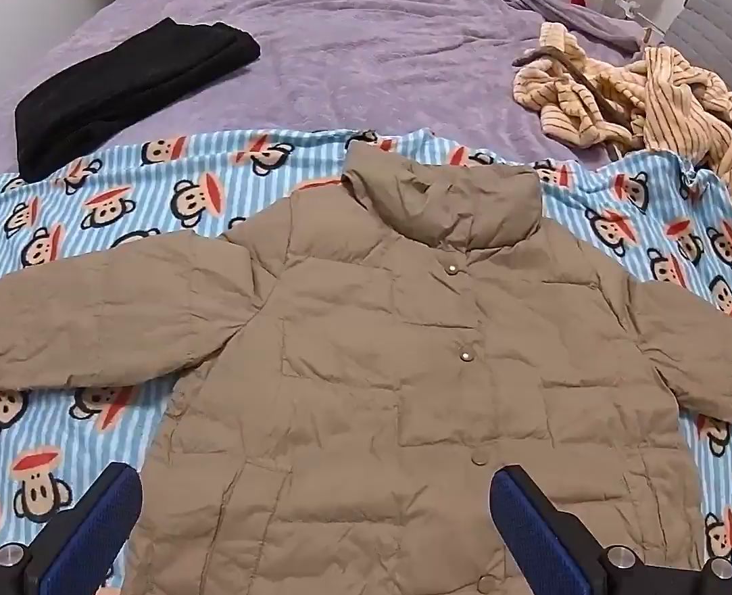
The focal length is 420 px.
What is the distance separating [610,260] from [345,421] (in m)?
0.40

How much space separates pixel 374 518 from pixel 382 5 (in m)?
1.11

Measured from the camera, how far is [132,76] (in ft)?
1.89

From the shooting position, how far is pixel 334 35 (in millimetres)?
760

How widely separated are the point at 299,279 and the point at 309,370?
0.09m

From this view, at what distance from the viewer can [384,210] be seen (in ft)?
1.47

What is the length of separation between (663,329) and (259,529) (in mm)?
487

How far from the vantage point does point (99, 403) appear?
33.9 cm

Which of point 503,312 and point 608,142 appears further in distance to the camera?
point 608,142

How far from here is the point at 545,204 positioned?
552mm

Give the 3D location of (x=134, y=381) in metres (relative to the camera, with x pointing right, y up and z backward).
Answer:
(-0.207, -0.073, -0.329)

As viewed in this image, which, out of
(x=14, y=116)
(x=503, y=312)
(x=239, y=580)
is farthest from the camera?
(x=14, y=116)

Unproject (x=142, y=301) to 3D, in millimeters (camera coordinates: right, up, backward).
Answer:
(-217, 0, -365)

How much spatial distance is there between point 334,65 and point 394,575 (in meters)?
0.77

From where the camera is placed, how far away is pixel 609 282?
0.45m

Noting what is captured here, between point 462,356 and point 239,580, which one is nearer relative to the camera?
point 239,580

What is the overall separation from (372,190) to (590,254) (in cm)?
28.3

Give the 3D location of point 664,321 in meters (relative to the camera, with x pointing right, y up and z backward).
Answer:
(0.370, -0.016, -0.419)

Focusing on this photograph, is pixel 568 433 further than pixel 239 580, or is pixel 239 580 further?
pixel 568 433

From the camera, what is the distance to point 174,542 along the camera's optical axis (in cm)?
25.4

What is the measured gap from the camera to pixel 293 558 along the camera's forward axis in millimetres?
257

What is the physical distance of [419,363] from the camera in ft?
1.23

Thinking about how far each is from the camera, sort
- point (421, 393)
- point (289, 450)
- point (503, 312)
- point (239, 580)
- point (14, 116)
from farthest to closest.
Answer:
point (14, 116) → point (503, 312) → point (421, 393) → point (289, 450) → point (239, 580)
